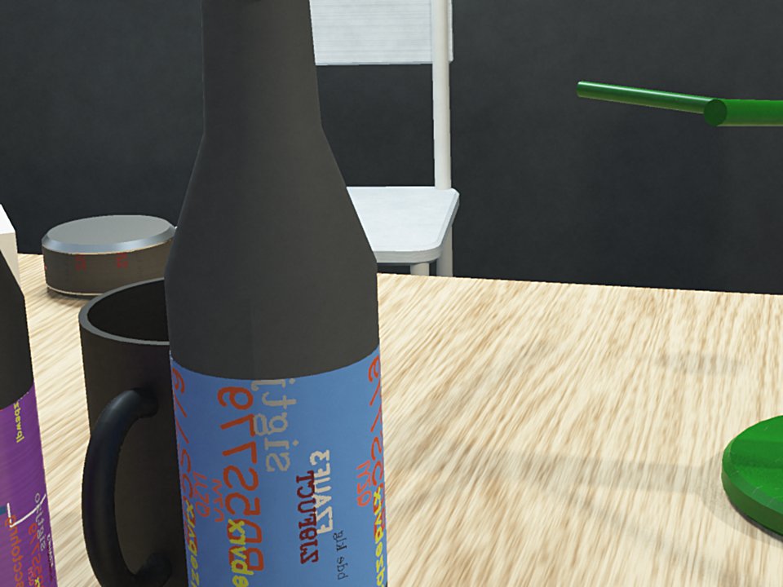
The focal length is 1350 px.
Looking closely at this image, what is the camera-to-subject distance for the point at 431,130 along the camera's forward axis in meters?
3.076

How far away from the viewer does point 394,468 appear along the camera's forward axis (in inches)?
22.87

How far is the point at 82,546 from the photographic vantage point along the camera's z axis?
1.706 feet

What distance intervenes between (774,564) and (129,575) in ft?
0.758

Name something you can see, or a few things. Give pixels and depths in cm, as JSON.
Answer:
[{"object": "can", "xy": [105, 253], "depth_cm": 82.3}]

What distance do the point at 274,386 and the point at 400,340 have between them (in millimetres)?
385

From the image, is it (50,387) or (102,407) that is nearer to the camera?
(102,407)

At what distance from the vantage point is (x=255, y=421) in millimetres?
363

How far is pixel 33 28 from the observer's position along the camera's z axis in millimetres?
3128

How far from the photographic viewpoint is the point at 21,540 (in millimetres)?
356

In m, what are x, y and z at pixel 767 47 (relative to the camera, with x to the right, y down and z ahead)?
(0.813, -0.532, 2.927)

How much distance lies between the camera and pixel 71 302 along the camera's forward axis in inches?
32.76

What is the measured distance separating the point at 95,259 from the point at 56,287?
37 mm

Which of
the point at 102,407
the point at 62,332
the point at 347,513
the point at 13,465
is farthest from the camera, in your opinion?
the point at 62,332

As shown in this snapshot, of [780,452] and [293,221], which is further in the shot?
[780,452]

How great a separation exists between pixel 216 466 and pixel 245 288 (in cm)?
5.3

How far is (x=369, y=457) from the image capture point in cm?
38.3

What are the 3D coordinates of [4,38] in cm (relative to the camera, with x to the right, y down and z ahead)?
(-90.0, -59.2, 314.4)
